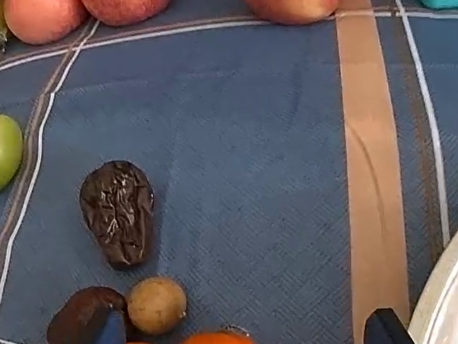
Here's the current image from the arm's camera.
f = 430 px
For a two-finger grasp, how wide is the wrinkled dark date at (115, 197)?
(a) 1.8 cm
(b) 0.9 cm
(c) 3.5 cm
c

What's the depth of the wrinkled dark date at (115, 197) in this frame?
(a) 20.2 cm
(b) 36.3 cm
a

